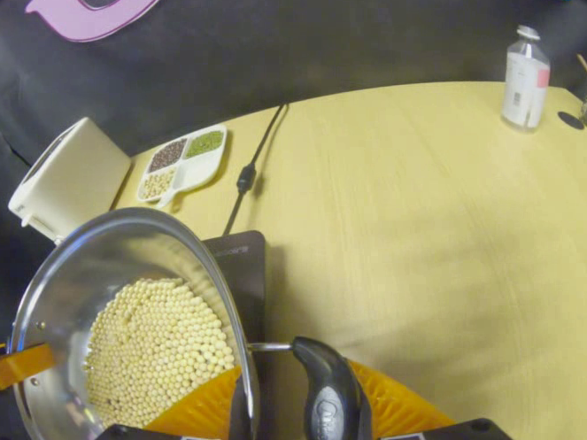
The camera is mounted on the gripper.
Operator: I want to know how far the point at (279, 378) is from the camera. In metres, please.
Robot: around 0.190 metres
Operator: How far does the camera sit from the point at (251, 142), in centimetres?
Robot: around 41.7 centimetres
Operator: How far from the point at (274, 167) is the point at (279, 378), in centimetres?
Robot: around 28.1 centimetres
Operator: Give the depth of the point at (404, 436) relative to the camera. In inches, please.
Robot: around 2.2 inches
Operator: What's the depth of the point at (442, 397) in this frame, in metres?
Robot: around 0.160 metres
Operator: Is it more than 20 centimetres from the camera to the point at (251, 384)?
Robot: no
